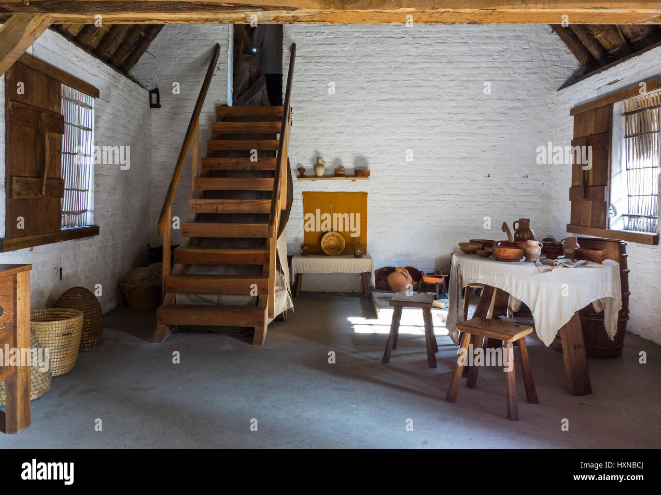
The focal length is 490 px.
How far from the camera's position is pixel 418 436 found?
2.88m

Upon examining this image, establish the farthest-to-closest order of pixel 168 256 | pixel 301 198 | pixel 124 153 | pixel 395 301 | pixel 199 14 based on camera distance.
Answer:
pixel 301 198
pixel 124 153
pixel 168 256
pixel 395 301
pixel 199 14

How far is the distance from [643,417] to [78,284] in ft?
17.6

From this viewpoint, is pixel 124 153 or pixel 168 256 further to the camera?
pixel 124 153

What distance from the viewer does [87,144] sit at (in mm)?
5651

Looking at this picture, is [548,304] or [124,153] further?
[124,153]

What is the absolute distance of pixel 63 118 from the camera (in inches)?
196

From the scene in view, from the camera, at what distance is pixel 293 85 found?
7.60m

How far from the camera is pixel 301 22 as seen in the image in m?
3.28

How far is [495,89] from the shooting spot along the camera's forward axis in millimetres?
7498

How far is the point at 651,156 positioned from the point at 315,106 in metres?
4.57

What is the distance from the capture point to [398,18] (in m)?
3.28

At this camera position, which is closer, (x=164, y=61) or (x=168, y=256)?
(x=168, y=256)

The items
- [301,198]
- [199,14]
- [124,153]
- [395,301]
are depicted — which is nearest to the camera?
[199,14]

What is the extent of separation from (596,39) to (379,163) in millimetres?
3282

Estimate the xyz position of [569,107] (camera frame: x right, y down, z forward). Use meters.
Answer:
(3.42, -2.01, 6.96)

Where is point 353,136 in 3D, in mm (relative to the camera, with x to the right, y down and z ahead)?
(358, -1742, 7631)

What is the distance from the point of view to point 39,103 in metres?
4.60

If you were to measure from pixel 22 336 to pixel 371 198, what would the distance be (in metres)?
5.54

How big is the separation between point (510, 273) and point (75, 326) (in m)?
3.40

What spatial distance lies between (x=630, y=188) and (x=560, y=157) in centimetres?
168

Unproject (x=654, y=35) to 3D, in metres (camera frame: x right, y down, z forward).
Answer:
(3.44, -2.25, 5.15)

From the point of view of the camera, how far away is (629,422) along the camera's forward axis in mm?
3108
